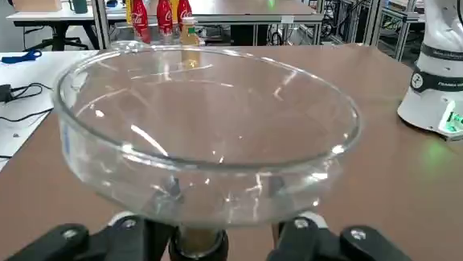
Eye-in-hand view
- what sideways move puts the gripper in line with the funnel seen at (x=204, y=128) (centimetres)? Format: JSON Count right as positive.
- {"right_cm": -1.6}
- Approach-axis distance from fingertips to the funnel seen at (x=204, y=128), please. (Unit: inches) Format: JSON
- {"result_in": 1.7}
